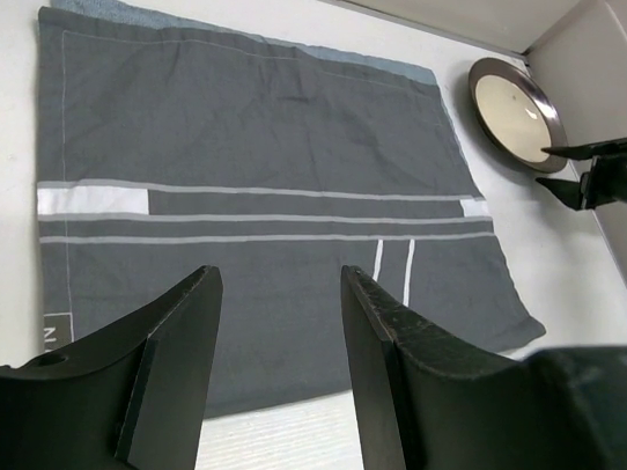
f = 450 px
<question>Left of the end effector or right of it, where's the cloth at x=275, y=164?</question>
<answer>Left.</answer>
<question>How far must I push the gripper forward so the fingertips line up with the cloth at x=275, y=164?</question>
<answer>277 mm.</answer>
